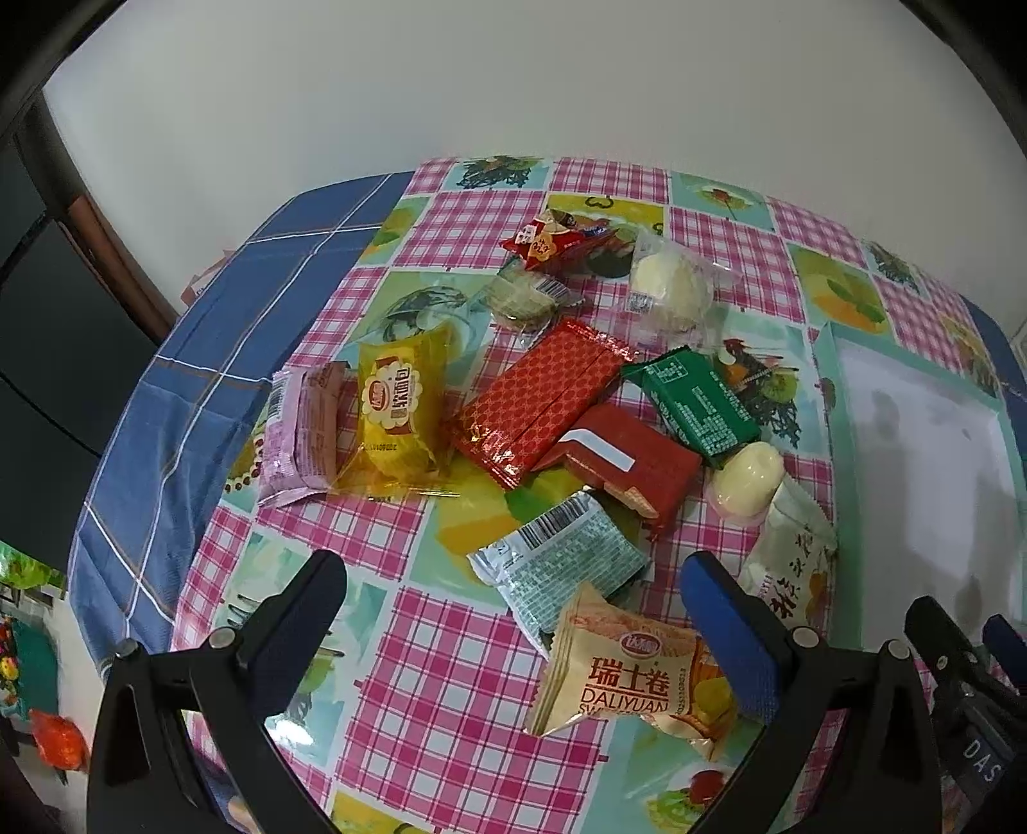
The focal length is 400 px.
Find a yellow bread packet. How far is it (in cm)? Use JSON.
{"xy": [401, 378], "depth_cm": 21.1}
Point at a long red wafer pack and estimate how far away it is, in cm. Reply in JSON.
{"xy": [504, 430], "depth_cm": 22.2}
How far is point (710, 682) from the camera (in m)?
0.119
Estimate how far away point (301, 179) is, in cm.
47.6
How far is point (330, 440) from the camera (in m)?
0.232
